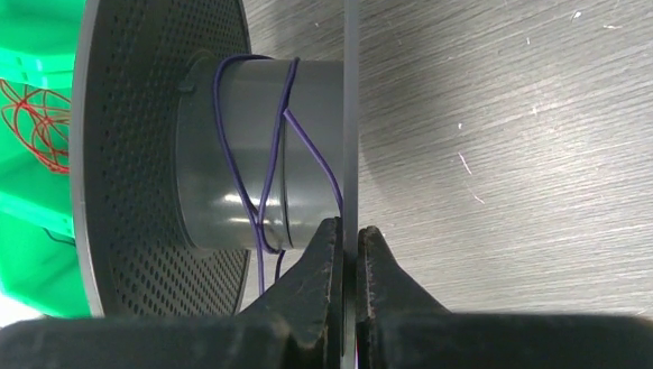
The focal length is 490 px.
Operator: I'm wondering how far the point at (588,233) is from the point at (495,7). In inches, please. Just the number.
Robot: 5.8
Operator: How far back from the lens is the point at (194,131)? In inches, please. Just the number.
Robot: 6.6
Operator: Relative to the camera, is the point at (398,220) nearer than the point at (588,233)?
Robot: no
Operator: the camera and the point at (313,57) more than 5 inches apart?
Robot: yes
Operator: How much distance separates the camera from the point at (382,94)? In inches, please. Just the number.
Robot: 11.9
Operator: Going by depth from the camera, is the point at (495,7) the nearer one relative to the point at (391,148)?
Robot: yes
